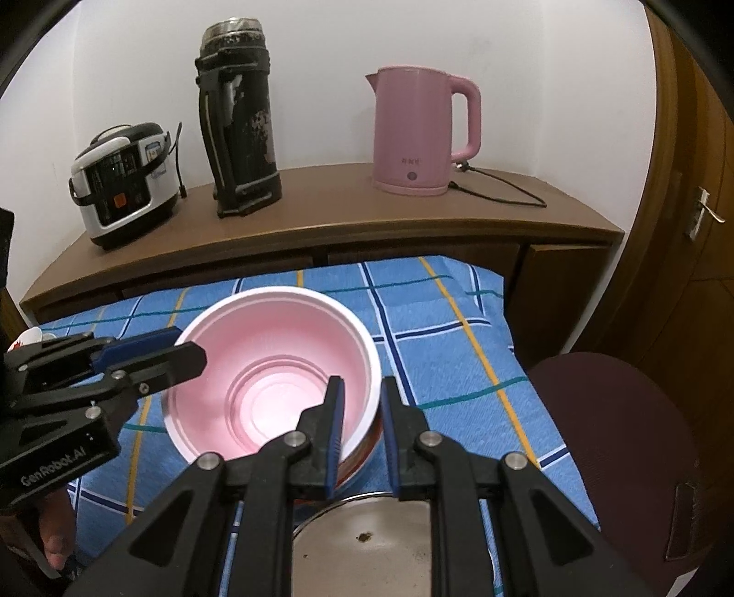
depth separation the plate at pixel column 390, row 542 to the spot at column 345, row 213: 24 cm
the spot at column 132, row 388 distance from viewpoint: 8 cm
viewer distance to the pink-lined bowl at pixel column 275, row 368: 18 cm
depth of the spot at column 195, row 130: 50 cm
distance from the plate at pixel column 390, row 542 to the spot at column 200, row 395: 15 cm
